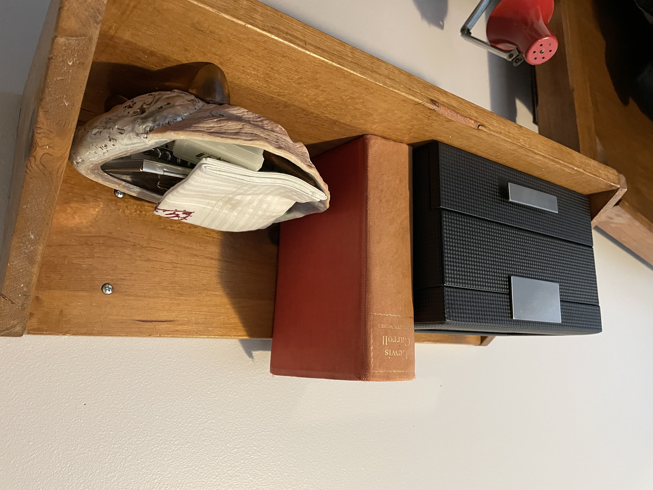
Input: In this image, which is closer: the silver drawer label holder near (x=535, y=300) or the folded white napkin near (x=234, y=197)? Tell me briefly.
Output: Going with the folded white napkin.
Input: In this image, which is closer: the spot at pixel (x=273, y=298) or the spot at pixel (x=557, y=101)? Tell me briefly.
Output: Going with the spot at pixel (x=273, y=298).
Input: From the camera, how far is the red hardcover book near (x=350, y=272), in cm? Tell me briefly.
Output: 53.4cm or so.
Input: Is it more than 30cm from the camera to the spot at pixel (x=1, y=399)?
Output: Yes.
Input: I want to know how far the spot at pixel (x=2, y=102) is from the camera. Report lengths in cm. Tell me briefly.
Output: Around 52.1cm.
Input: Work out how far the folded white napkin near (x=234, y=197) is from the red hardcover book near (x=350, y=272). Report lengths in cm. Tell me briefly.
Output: It comes to 11.7cm.
